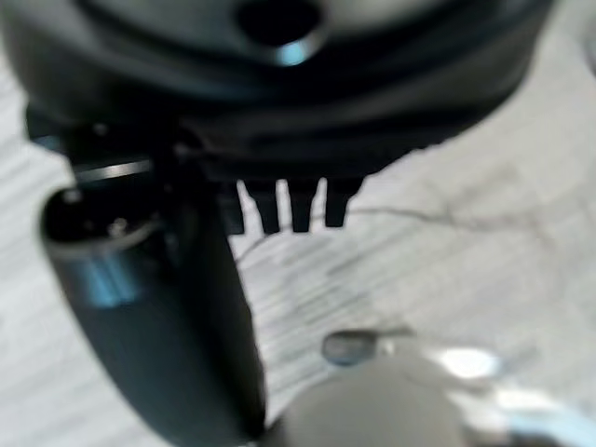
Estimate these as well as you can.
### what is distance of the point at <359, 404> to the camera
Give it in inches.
6.7 in.

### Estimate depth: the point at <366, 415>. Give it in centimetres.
15.9 cm.

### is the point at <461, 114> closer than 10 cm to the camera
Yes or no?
Yes.

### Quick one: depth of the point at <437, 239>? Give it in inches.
24.2 in.

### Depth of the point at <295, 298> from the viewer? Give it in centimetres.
62.6 cm.

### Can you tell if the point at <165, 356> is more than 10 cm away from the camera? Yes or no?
No.

